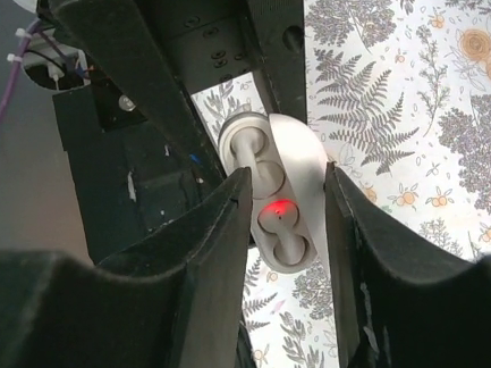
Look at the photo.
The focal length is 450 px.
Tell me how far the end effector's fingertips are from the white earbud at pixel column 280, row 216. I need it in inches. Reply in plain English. Estimated at 1.0 inches.
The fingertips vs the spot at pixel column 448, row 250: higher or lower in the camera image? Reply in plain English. In the camera image, the fingertips appear higher than the spot at pixel column 448, row 250.
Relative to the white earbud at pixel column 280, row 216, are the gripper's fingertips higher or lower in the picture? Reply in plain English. In the picture, the gripper's fingertips appear higher than the white earbud at pixel column 280, row 216.
